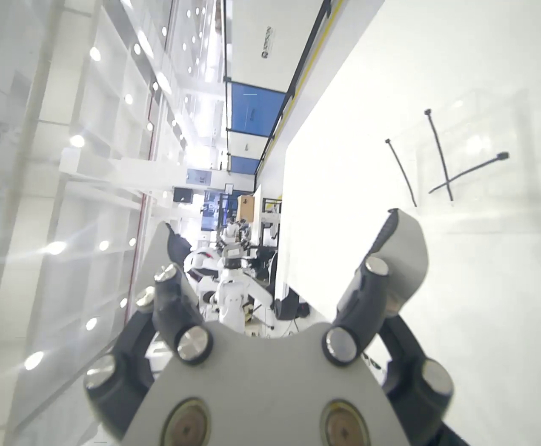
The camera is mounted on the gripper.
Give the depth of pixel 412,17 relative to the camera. Approximately 24.6 cm.
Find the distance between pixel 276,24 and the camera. That's 199.1 cm.
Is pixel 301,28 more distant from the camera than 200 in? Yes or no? No
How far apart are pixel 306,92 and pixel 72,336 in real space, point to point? They're about 548.4 cm apart.
